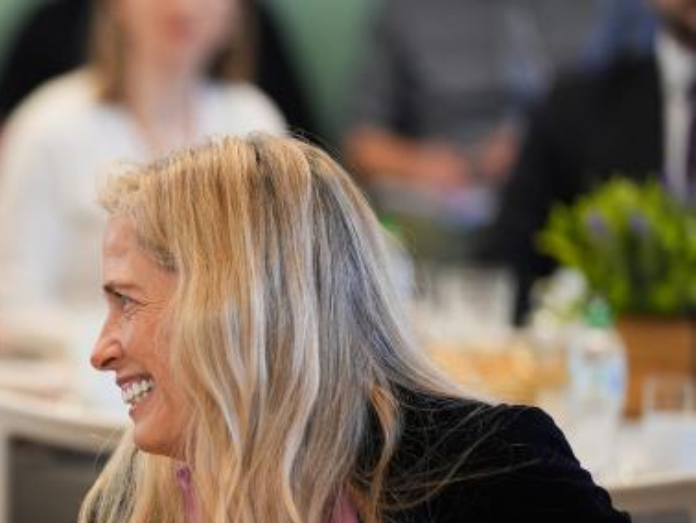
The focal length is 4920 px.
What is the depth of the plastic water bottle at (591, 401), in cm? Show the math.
Edge pixels: (598, 301), (595, 476)
Real size ≈ 31.5 cm
Apparent size = √((598 − 595)² + (476 − 301)²) = 175 px
Distance = focal length × real size ÷ apparent size = 4920 × 31.5 ÷ 175 = 885.6 cm
